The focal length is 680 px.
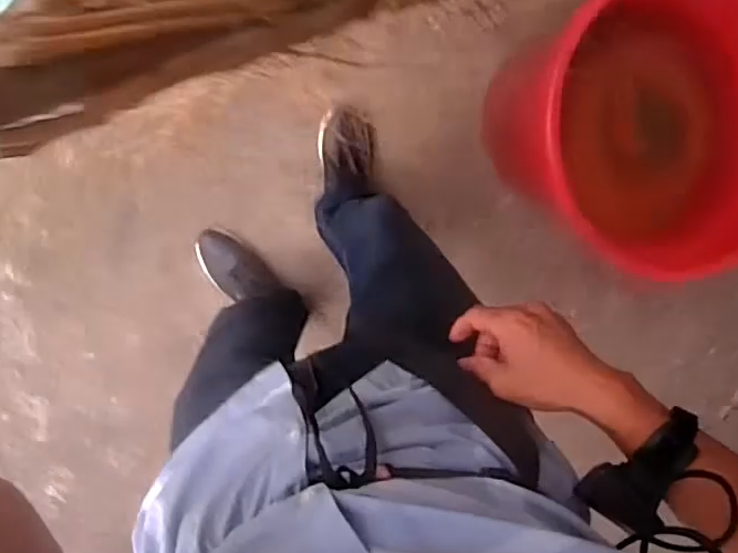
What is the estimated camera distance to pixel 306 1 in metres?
0.44

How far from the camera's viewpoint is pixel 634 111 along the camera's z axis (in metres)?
1.12

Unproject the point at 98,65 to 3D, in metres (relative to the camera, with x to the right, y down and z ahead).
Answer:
(-0.106, -0.079, 0.241)

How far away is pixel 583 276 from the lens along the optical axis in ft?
5.18

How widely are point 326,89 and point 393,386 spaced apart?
969mm

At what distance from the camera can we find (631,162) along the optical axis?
1149 mm

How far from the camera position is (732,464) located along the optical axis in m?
0.44

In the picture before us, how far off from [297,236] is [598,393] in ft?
3.28

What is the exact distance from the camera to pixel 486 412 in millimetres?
497

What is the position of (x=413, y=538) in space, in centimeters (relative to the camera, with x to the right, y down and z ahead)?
(2.2, 13.4, 32.8)

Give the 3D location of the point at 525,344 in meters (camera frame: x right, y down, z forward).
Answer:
(0.118, 0.055, 0.512)

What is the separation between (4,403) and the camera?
4.560 ft

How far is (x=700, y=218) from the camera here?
1114 mm

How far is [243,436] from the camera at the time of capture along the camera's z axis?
505 mm
